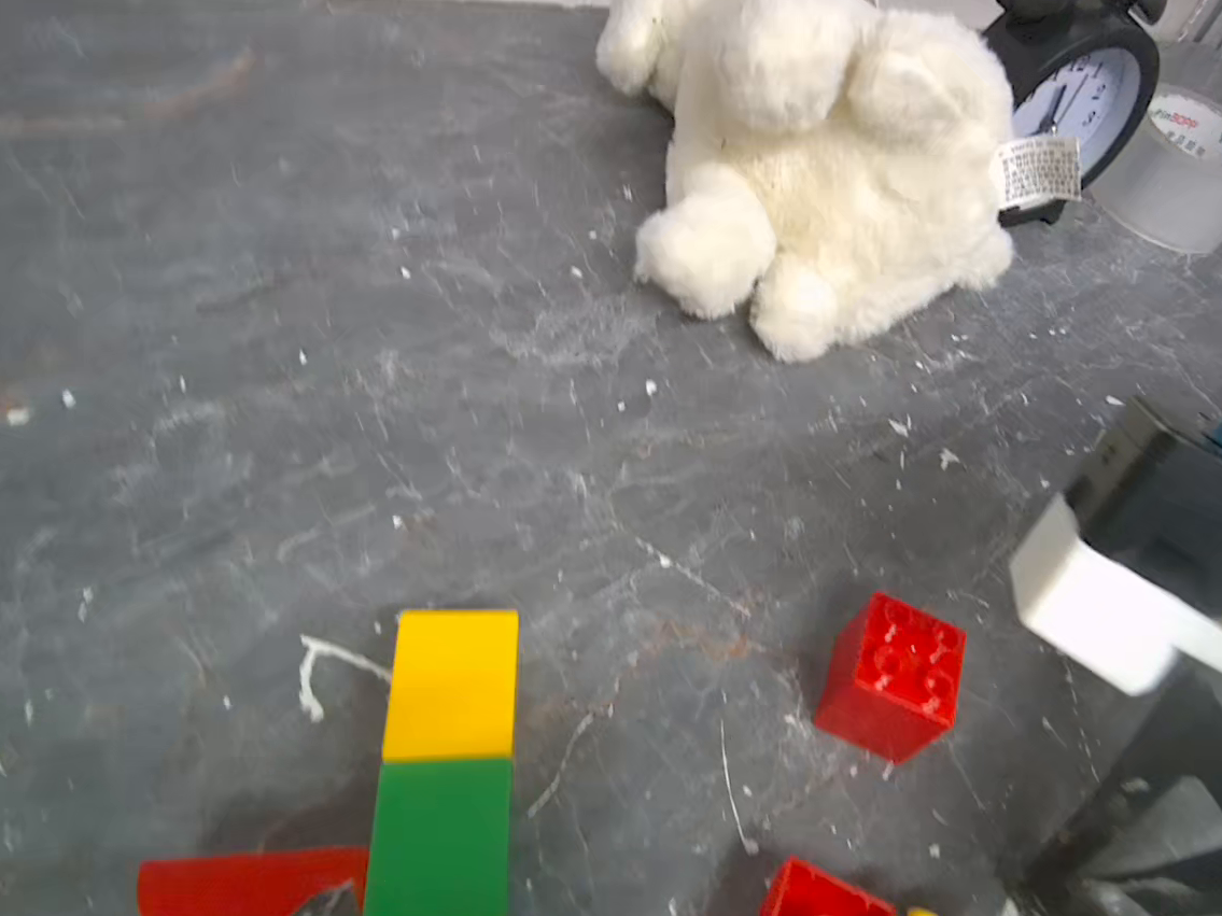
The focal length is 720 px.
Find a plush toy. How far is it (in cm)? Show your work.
Pixel: (838, 108)
Edges: (669, 151), (1009, 91)
Apparent size = √((1009 − 669)² + (151 − 91)²) = 345 px
True size ≈ 14.2 cm
Depth = focal length × true size / apparent size = 720 × 14.2 / 345 = 29.6 cm
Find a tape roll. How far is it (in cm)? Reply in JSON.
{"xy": [1190, 174], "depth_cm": 42.0}
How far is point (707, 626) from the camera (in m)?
0.253
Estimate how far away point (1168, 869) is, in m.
0.210
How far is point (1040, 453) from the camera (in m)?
0.332
